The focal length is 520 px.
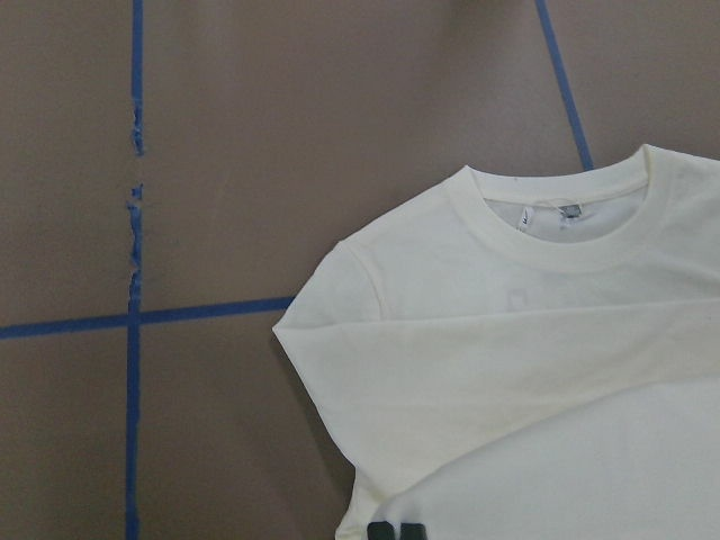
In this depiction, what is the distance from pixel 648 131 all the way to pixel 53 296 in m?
0.538

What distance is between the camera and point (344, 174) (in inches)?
18.07

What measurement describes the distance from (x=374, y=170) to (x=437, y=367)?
17.9 cm

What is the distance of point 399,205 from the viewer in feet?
1.481

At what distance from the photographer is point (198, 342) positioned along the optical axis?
41.1 cm

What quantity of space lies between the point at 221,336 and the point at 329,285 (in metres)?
0.094

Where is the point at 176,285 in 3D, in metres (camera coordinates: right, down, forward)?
(-0.150, 0.010, 0.425)

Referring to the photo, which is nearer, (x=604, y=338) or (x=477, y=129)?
(x=604, y=338)

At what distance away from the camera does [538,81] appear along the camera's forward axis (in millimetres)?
495

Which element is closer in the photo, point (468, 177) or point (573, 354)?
point (573, 354)

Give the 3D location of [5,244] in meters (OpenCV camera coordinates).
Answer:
(-0.294, -0.023, 0.431)

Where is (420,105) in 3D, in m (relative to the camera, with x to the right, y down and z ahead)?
(0.055, -0.155, 0.483)

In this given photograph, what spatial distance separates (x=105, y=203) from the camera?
1.460 ft

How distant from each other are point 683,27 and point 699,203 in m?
0.197

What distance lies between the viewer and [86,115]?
47.0cm

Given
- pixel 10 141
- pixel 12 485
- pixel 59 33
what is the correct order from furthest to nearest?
pixel 59 33
pixel 10 141
pixel 12 485

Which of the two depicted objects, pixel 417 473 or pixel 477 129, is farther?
pixel 477 129

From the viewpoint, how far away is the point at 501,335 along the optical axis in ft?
1.370

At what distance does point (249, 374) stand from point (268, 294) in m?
0.065

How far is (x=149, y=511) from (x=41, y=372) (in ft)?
0.445

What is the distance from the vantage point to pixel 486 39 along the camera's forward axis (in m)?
0.508

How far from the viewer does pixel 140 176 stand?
45.4cm

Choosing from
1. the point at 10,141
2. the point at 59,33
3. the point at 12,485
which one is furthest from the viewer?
the point at 59,33
